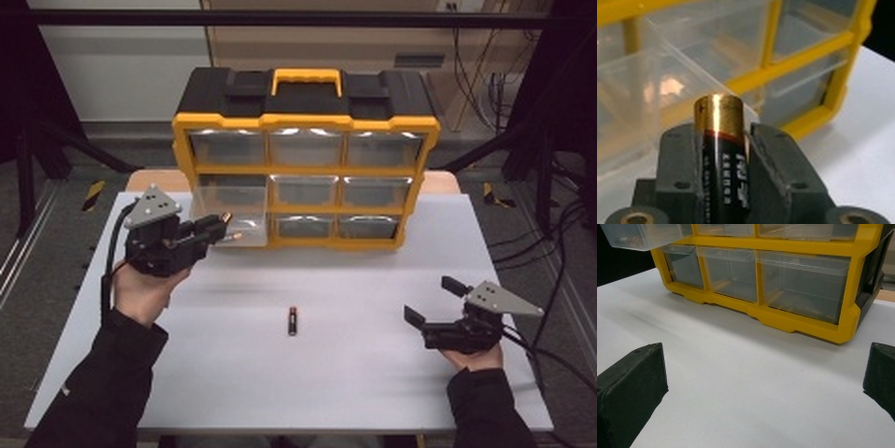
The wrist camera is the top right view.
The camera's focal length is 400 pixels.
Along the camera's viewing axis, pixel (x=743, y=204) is 9 centimeters out.
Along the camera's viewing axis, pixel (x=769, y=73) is 35 centimeters out.
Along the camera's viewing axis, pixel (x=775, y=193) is 8 centimeters out.
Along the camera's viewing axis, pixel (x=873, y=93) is 56 centimeters out.
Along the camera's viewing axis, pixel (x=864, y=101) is 54 centimeters out.
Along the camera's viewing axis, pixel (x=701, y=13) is 25 centimeters out.
